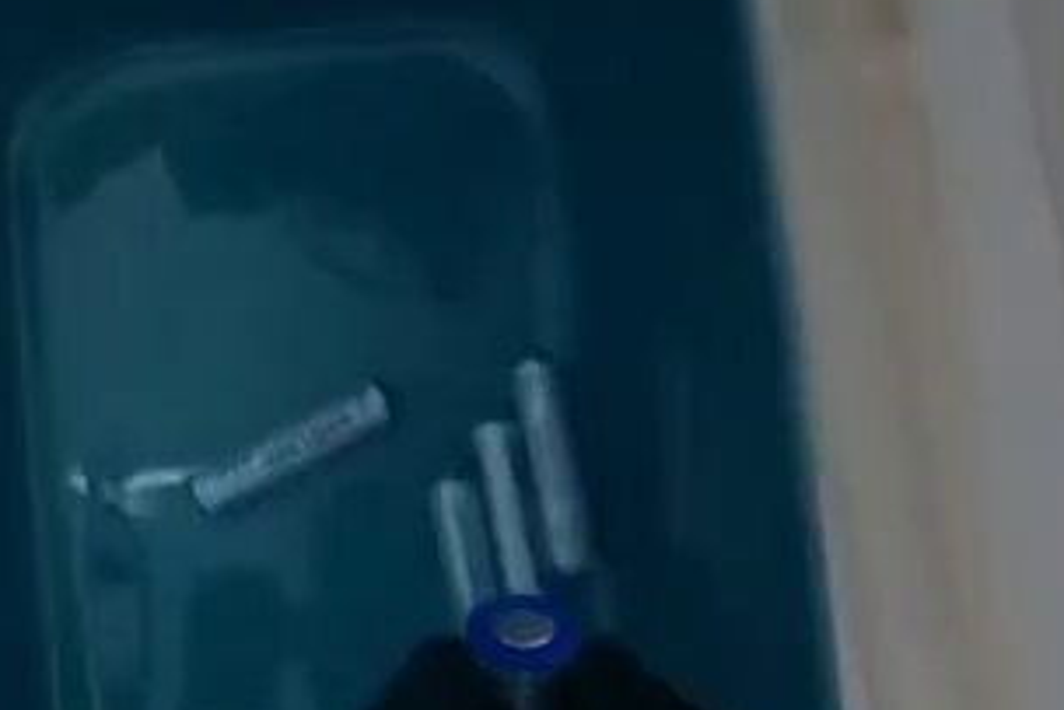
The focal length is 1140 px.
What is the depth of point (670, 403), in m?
0.20
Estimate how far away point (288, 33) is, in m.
0.23
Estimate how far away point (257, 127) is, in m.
0.23
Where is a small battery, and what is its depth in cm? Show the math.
Location: (302, 442)
Edge pixels: (196, 502), (387, 400)
Size in the image = √((387 − 196)² + (502 − 400)²) = 217 px
Physical size ≈ 4.4 cm
Distance = focal length × physical size ÷ size in the image = 1140 × 4.4 ÷ 217 = 23.1 cm
